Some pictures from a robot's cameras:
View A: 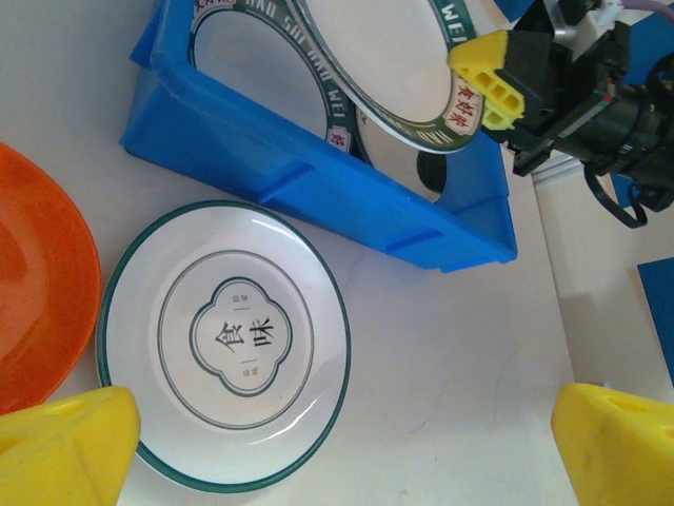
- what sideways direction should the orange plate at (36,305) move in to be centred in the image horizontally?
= right
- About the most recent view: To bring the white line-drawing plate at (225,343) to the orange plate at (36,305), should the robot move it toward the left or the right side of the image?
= left
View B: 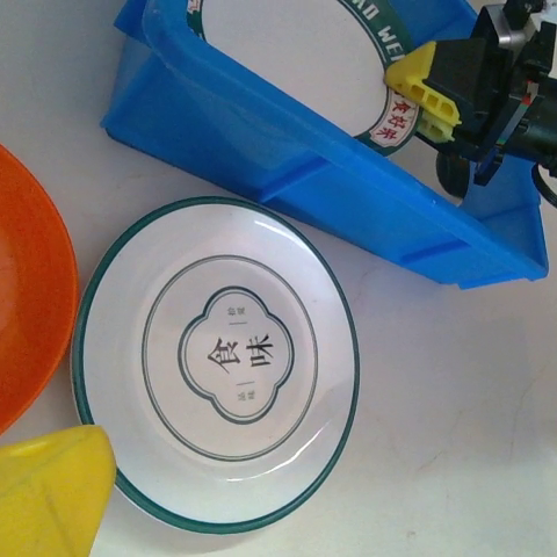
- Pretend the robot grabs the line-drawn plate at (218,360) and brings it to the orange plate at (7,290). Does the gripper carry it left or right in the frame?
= left
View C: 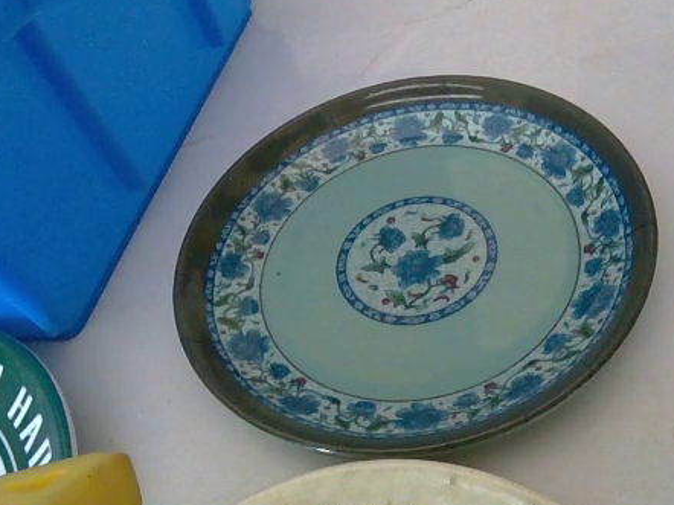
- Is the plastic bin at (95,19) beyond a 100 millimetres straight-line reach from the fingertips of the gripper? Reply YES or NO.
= YES
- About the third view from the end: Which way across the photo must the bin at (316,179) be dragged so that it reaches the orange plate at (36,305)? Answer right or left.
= left
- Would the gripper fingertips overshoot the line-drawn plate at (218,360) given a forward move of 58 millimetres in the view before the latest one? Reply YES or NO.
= NO
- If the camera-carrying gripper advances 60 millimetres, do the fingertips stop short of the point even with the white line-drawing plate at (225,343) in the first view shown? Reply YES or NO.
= YES
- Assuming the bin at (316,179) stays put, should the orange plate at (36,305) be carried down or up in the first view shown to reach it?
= up
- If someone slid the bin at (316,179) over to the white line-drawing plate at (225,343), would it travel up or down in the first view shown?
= down
